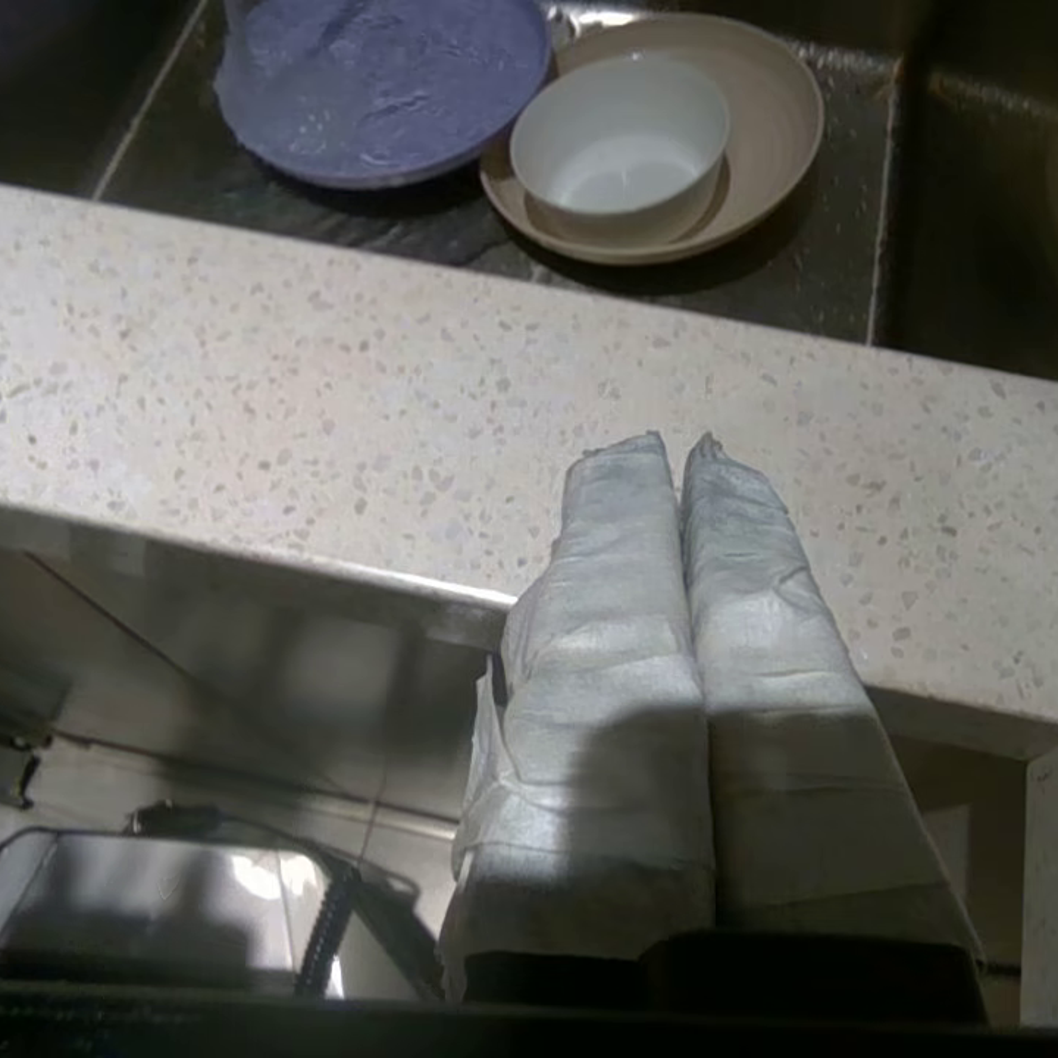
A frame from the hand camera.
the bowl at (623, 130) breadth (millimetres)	122
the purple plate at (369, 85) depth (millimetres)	560
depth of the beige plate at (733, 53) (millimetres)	560
